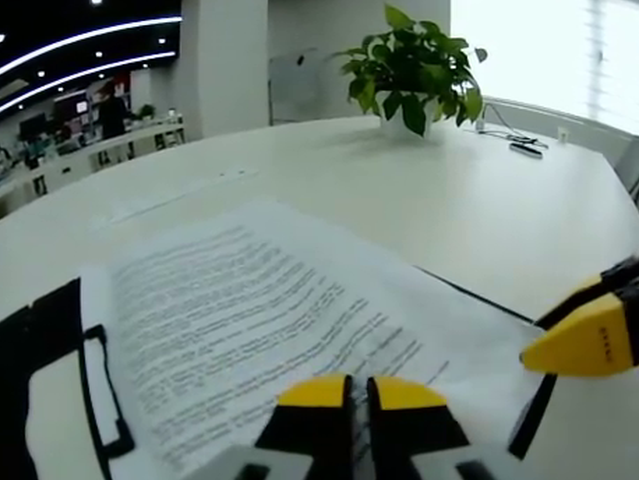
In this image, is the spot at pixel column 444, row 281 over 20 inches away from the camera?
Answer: No
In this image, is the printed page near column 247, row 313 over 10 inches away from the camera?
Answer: No
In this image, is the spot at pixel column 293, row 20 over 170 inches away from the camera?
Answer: No
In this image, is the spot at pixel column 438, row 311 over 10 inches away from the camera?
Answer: No
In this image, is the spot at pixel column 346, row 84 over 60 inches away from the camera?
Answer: Yes
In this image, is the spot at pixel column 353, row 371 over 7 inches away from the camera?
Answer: No
